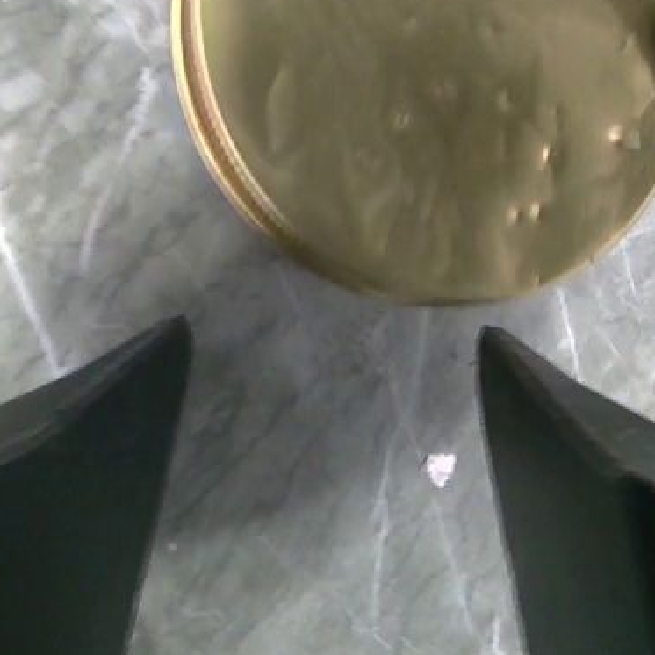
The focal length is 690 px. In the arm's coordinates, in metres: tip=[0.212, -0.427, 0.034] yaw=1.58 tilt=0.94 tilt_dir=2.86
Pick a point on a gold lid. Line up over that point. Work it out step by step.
Gold lid: pixel (432, 95)
Where the gripper would land: (307, 332)
Offset right in the picture ~ -0.004 m
Offset up in the picture ~ 0.040 m
Picture right, in the arm's axes = (cos(yaw), sin(yaw)) = (cos(1.58), sin(1.58)) = (-0.009, 1.000)
Picture up, in the arm's axes = (-sin(yaw), cos(yaw)) = (-1.000, -0.009)
Move = offset right * picture right + offset up * picture up = -0.004 * (-0.009, 1.000) + 0.040 * (-1.000, -0.009) = (-0.040, -0.004) m
Goal = tip + move = (0.212, -0.427) + (-0.040, -0.004) = (0.172, -0.431) m
Distance to move = sqrt((-0.040)**2 + (-0.004)**2) = 0.040 m
Lined up before moving (within 0.02 m)? 0.040 >= 0.02, so no
